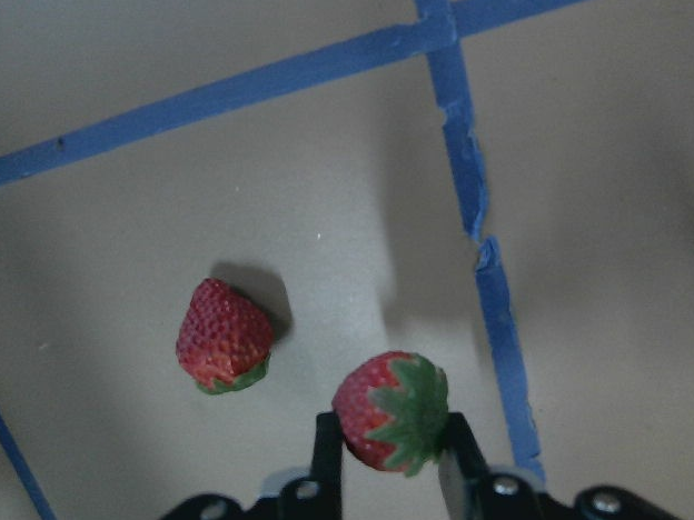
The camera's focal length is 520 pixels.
Prompt: What's the depth to the spot at x=415, y=175 (centimetres)?
Response: around 16.0 centimetres

Prompt: Please report the distance between the lens and the spot at x=617, y=70. Answer in centimetres.
Response: around 13.8 centimetres

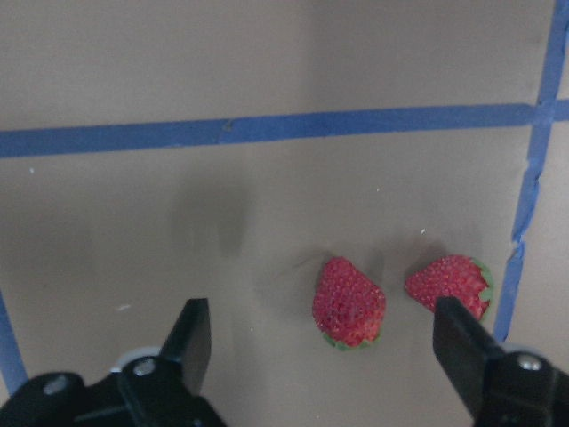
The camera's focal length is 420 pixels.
Prompt: What's the depth to the spot at x=70, y=169 (centimetres)?
Response: around 15.5 centimetres

Prompt: Please report the distance between the lens and the spot at x=54, y=287. Answer in centimetres.
Response: around 16.9 centimetres

